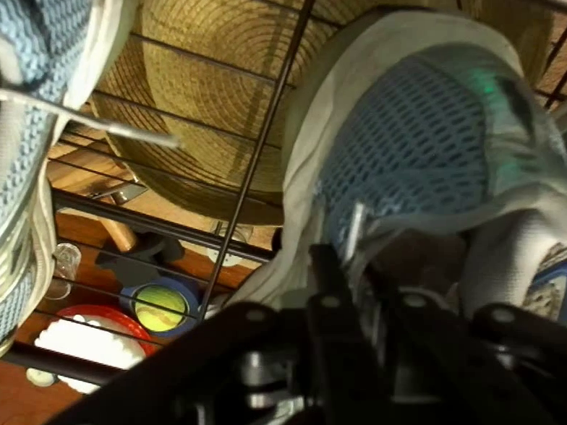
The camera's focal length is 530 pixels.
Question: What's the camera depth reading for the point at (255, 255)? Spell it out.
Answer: Forty-nine centimetres.

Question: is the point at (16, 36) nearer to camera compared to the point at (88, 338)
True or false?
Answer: True.

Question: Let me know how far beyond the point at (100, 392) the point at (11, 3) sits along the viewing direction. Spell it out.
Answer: Three centimetres.

